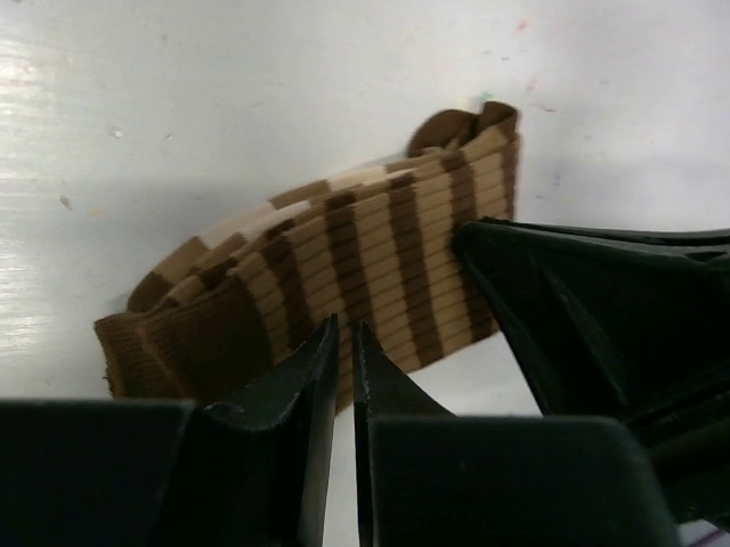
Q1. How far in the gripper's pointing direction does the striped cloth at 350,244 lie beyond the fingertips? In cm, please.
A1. 2.4

